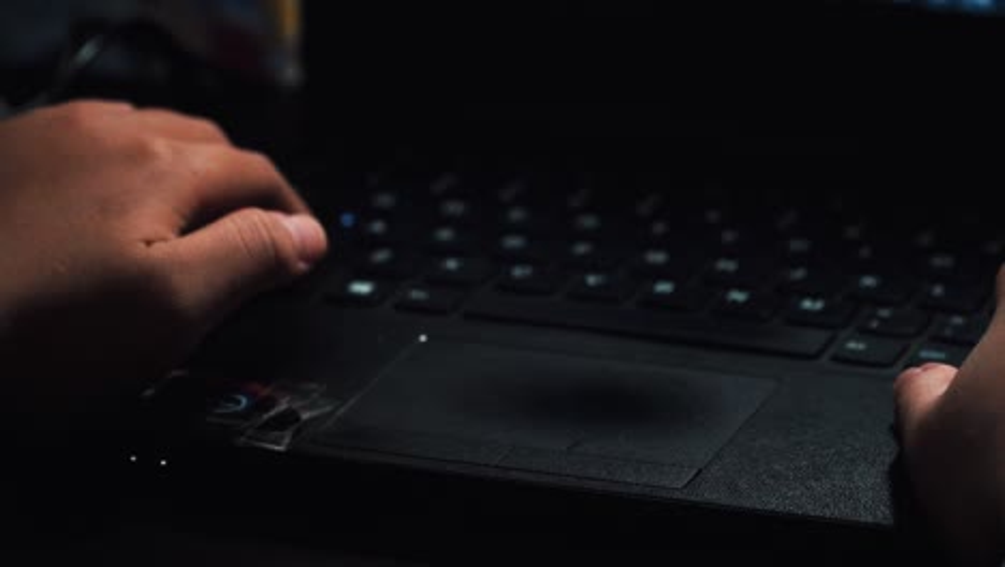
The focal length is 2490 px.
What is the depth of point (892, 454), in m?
0.562
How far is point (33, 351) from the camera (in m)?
0.578
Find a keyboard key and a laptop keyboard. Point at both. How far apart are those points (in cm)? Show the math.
Keyboard key: at (653, 325), depth ≈ 62.7 cm
Laptop keyboard: at (666, 263), depth ≈ 65.8 cm
Gap in the image plane ≈ 1.7 cm
Depth gap = 65.8 - 62.7 = 3.1 cm
Straight-line distance = √(gap in the image plane² + depth gap²) = √(1.7² + 3.1²) = 3.5 cm
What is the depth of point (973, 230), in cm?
67.8
